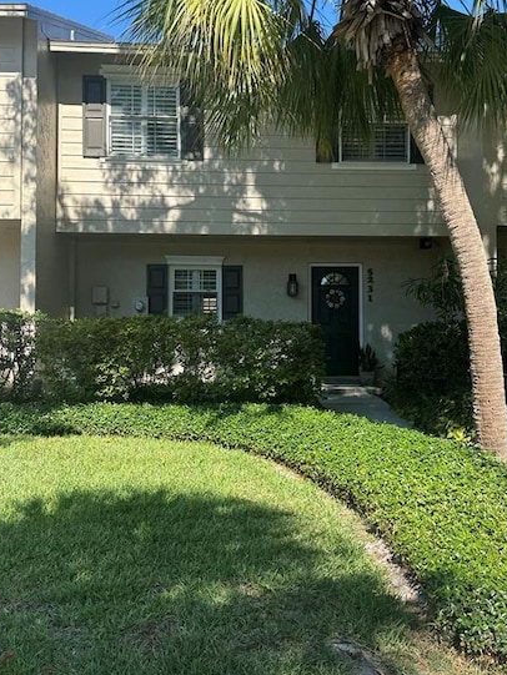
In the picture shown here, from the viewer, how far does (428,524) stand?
4242 mm

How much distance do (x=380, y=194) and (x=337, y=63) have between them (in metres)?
4.06

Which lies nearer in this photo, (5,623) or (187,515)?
(5,623)

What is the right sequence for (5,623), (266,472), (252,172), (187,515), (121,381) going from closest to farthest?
(5,623) → (187,515) → (266,472) → (121,381) → (252,172)

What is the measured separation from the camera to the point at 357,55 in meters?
6.16

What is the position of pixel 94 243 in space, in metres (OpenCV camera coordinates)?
(-2.90, -1.72, 12.17)

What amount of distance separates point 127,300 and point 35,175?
2.90m

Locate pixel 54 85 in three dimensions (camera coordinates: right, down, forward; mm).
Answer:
(-3261, -4144, 10856)

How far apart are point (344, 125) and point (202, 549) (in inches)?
209

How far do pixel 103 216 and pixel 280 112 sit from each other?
431 centimetres

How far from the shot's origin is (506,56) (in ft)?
21.0

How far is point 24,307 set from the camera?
1017 cm

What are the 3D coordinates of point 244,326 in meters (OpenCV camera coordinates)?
(-0.12, -0.16, 8.90)

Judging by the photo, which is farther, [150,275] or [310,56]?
[150,275]

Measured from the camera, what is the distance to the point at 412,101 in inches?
240

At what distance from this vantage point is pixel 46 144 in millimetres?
10531

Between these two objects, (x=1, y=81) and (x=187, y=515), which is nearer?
(x=187, y=515)

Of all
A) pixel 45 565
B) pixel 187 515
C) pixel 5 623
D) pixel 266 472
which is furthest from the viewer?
pixel 266 472

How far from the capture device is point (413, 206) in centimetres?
1095

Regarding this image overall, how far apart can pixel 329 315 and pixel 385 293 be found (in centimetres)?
114

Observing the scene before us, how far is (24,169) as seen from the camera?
33.1 feet

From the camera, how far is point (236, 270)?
482 inches

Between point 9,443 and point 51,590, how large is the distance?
13.3ft
